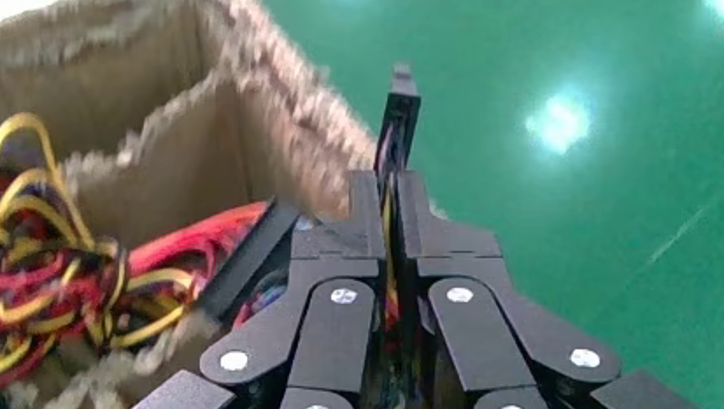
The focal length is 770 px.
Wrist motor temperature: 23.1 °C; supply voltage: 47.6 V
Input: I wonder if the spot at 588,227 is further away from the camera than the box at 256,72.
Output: Yep
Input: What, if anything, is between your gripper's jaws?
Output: A thin black object is between the jaws, sticking up past their tips.
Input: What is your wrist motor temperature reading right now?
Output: 23.1 °C
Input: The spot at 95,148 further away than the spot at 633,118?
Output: Nope
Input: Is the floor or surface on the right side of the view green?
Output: Yes, the surface on the right is green.
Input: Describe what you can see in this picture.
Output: A black two-jaw gripper is in front of an open cardboard box with torn edges that contains red, yellow and black cables, beside a shiny green surface.
